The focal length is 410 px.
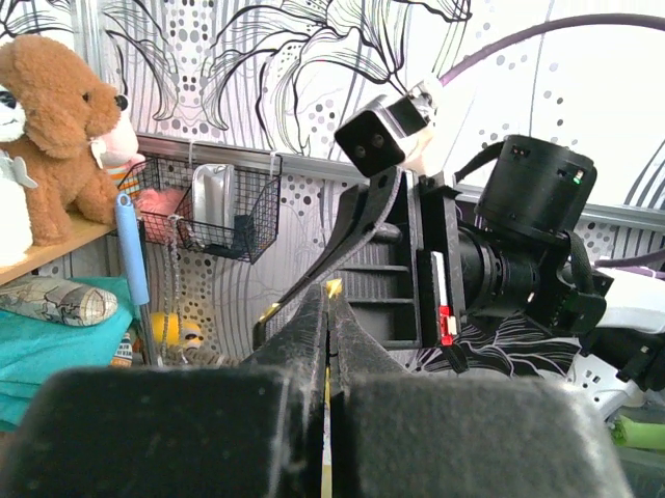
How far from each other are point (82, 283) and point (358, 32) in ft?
1.807

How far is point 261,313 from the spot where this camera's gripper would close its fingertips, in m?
0.753

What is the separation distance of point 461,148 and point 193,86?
48.1 cm

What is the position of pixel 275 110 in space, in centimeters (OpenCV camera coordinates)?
(-9.8, -25.4, 70.5)

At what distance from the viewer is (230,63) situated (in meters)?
0.691

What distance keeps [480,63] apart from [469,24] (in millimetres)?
59

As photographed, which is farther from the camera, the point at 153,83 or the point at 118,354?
the point at 153,83

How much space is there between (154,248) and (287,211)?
0.317 meters

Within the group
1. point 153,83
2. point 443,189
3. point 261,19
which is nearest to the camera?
point 443,189

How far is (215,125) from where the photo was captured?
73.7 cm

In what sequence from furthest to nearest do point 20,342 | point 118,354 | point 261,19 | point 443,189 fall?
point 261,19 → point 118,354 → point 20,342 → point 443,189

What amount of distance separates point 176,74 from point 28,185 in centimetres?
39.1

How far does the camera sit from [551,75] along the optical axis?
23.49 inches

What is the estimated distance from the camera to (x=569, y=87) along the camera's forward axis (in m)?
0.597

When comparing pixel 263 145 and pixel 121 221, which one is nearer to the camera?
pixel 121 221

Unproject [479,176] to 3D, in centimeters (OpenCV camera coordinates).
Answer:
(24.5, -13.1, 67.3)

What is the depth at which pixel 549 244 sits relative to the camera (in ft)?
0.804

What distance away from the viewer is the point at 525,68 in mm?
601

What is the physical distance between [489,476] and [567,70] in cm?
71.4

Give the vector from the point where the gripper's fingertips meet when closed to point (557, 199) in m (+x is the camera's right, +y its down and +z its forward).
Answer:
(0.132, -0.048, 0.082)

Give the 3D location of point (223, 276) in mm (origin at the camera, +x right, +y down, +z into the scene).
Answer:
(-230, 44, 861)

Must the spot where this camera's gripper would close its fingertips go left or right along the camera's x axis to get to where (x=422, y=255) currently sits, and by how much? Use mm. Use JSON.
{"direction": "right", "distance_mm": 47}

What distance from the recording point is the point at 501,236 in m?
0.252

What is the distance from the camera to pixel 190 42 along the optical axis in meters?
0.692

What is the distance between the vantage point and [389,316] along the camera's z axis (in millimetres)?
196

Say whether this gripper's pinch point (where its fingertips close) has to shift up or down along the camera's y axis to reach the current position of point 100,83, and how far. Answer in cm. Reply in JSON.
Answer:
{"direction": "up", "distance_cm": 22.4}

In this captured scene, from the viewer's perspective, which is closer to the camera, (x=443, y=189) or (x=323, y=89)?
(x=443, y=189)
